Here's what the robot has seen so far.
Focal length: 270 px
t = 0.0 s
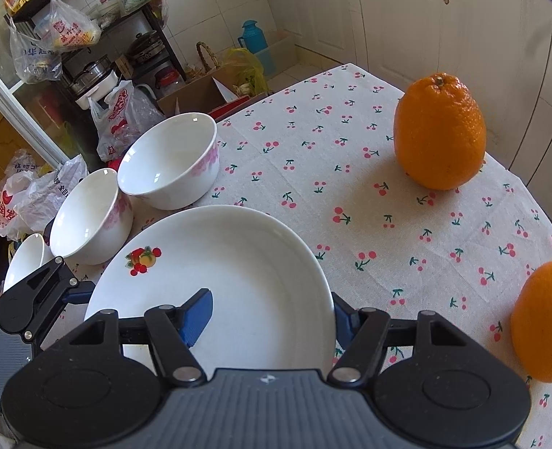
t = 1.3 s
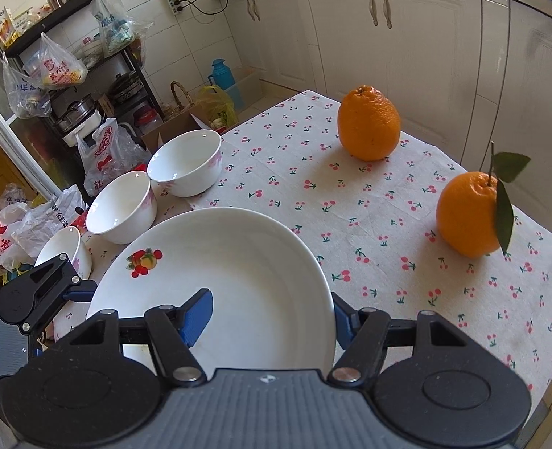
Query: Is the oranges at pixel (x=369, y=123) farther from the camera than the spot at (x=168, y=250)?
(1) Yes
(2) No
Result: (1) Yes
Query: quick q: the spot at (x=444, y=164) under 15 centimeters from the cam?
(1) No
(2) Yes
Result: (1) No
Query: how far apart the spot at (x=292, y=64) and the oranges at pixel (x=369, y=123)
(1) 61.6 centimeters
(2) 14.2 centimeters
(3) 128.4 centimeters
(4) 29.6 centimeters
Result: (3) 128.4 centimeters
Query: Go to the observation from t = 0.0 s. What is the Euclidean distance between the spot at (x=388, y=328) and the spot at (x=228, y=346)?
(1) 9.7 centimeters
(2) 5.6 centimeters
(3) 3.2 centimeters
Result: (1) 9.7 centimeters
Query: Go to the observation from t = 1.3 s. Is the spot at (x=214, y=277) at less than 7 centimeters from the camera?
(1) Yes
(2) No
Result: (2) No
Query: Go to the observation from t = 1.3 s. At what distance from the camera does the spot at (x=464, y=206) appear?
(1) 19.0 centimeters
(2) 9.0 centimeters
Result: (1) 19.0 centimeters
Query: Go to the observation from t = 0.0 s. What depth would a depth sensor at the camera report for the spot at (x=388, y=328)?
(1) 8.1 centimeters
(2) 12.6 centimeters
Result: (1) 8.1 centimeters
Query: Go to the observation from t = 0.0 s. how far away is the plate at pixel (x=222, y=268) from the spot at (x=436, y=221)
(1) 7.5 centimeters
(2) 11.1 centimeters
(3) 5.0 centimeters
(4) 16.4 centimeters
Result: (4) 16.4 centimeters
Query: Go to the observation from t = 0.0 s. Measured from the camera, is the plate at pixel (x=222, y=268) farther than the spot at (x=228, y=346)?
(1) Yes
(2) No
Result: (1) Yes
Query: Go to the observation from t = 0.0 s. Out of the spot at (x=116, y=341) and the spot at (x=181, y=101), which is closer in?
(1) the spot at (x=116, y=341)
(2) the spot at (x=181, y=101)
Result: (1) the spot at (x=116, y=341)
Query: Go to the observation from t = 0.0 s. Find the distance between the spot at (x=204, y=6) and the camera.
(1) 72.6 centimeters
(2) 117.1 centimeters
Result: (2) 117.1 centimeters
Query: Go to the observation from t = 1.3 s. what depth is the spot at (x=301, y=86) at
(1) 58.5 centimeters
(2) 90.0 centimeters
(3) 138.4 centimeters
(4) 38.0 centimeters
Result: (3) 138.4 centimeters
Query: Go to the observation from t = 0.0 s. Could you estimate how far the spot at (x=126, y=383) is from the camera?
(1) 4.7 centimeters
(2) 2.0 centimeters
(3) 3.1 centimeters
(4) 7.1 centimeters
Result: (1) 4.7 centimeters
